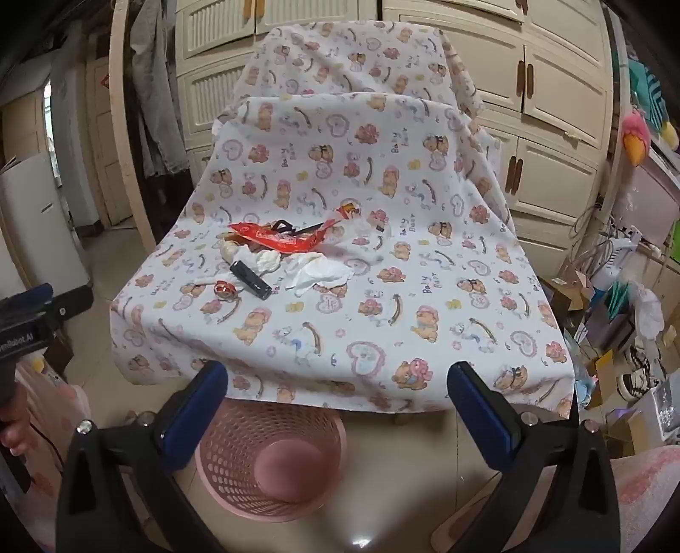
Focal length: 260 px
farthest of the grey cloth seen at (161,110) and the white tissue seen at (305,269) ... The grey cloth.
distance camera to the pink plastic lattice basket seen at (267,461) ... 18.6 inches.
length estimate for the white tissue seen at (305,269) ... 2.7 inches.
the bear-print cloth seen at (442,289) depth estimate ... 11.0 inches.
